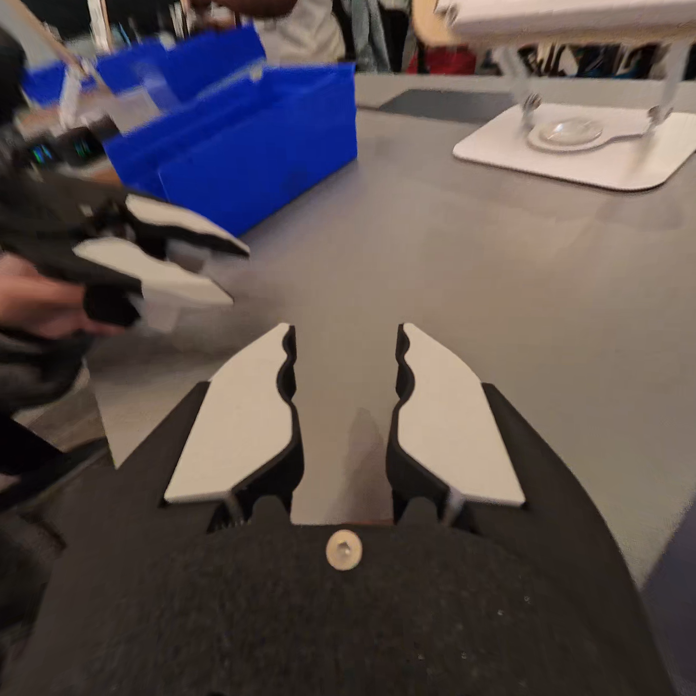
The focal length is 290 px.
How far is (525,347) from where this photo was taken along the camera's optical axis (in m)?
0.207

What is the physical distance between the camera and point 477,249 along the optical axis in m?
0.274

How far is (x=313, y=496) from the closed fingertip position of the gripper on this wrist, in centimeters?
10.7

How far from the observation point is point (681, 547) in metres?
0.133

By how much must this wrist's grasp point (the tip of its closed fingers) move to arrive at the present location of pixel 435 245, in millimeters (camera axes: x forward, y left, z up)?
(147, -87, 92)

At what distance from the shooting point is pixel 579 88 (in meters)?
0.425

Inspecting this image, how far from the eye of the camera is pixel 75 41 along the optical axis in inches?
97.75

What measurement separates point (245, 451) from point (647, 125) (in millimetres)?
513

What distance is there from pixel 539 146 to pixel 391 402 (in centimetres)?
36.4

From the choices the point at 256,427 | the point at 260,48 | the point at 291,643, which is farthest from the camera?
the point at 260,48

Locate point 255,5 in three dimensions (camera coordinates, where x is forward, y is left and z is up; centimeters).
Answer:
(80.5, 25.4, 94.5)

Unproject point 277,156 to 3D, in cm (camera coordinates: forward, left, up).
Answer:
(35.4, 8.6, 23.3)

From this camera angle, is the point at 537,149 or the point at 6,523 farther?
the point at 537,149

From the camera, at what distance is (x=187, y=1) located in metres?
0.830

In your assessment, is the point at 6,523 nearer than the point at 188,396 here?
No

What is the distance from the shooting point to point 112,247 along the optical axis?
0.188 meters

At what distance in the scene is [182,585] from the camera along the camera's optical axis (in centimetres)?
4.5

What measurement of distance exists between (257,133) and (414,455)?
1.263 ft

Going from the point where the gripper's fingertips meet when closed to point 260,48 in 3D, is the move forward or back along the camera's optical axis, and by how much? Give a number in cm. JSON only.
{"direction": "forward", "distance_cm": 63.5}

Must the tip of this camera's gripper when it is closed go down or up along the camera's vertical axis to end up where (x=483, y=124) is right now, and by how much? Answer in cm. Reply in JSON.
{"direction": "up", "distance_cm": 31.6}

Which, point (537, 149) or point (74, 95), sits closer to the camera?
point (537, 149)

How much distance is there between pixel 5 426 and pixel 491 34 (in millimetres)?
672

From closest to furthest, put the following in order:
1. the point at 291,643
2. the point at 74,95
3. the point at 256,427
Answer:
1. the point at 291,643
2. the point at 256,427
3. the point at 74,95

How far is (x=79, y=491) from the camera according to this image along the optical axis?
28.4 cm

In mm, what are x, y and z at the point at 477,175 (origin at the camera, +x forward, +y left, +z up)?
(349, -154, 206)

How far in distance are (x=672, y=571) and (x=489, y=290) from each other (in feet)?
0.615

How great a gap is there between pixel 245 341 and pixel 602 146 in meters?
0.438
